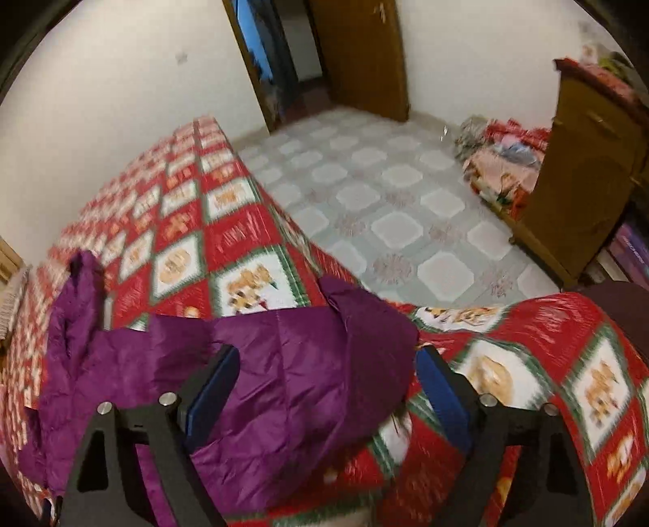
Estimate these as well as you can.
Depth of the spot at pixel 460,383 from the viewer? No need to be exact. Write numbers in words. Answer: eight centimetres
what is distance of the spot at pixel 405,176 to the camera
No need to be exact. Write numbers in words. Answer: one hundred twenty-four centimetres
between the spot at pixel 356,141 and the spot at pixel 346,428 which is further from camera Answer: the spot at pixel 356,141
Distance between the spot at pixel 349,307 and the spot at pixel 460,383 please
No need to be exact. Write numbers in words. Answer: fourteen centimetres
Find the distance between the spot at pixel 166,350 and the camera. No need to be exact. Write numbers in words. Answer: sixteen centimetres
which is nearer, the spot at pixel 415,78 or the spot at pixel 349,307 Answer: the spot at pixel 349,307
